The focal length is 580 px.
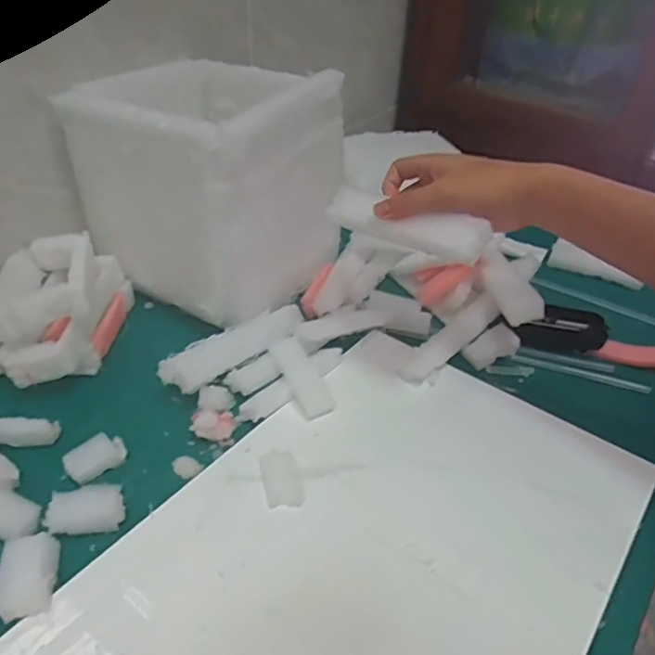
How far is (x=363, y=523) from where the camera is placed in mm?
447

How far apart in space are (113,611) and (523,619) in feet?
0.908

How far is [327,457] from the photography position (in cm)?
49.6

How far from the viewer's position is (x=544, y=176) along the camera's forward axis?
0.431 metres

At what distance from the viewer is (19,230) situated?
610 millimetres

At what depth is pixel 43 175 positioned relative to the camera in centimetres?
60.7

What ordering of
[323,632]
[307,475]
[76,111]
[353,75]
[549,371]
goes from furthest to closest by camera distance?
[353,75], [549,371], [76,111], [307,475], [323,632]

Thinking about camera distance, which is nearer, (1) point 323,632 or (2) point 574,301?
(1) point 323,632

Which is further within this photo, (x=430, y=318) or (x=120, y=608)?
(x=430, y=318)

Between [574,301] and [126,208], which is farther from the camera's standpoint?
[574,301]

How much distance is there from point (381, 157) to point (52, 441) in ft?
2.125

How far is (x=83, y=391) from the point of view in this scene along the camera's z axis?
568 mm

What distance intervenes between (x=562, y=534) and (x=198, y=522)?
28.1cm

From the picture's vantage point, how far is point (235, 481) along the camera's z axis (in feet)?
1.568

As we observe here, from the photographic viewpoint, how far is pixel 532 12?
3.171 feet

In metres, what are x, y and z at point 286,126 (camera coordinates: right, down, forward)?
(-0.039, -0.189, 0.550)

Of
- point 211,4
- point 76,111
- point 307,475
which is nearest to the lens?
point 307,475

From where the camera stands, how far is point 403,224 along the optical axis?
0.473 metres

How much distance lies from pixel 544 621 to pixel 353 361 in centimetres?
29.0

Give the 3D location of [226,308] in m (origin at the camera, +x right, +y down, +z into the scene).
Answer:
(-0.104, -0.020, 0.606)

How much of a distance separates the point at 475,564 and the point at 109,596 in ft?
0.849

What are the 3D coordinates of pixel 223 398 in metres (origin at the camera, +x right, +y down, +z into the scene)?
(-0.097, 0.066, 0.544)

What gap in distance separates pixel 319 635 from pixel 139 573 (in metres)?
0.132
